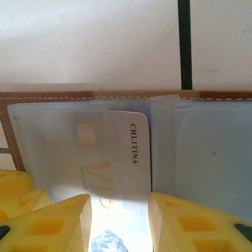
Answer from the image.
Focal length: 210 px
how far should the hand go to the side and up or down to be in front of the pale card at <129, 157>
=> Translate 0.4 centimeters right and 2.3 centimeters up.
How far into the scene is the pale card at <129, 157>, counting from the camera?
=> Roughly 8.7 centimeters.
